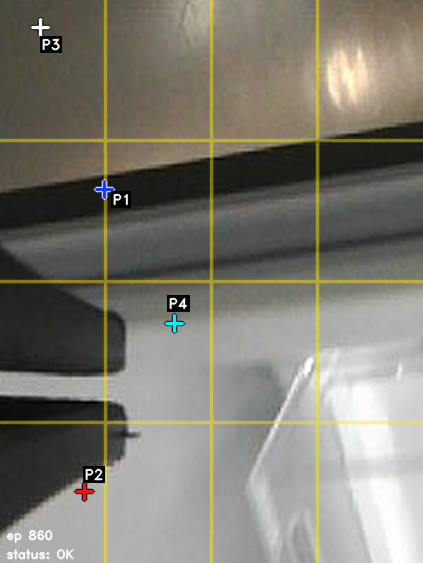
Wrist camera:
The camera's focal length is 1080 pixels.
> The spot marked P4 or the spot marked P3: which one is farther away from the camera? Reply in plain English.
Between the spot marked P4 and the spot marked P3, the object deeper in the scene is the spot marked P3.
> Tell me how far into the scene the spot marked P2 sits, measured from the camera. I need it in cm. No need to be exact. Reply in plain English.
From the look of it, the spot marked P2 is 36 centimeters from the camera.
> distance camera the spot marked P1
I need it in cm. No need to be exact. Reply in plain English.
The camera is separated from the spot marked P1 by 32 centimeters.
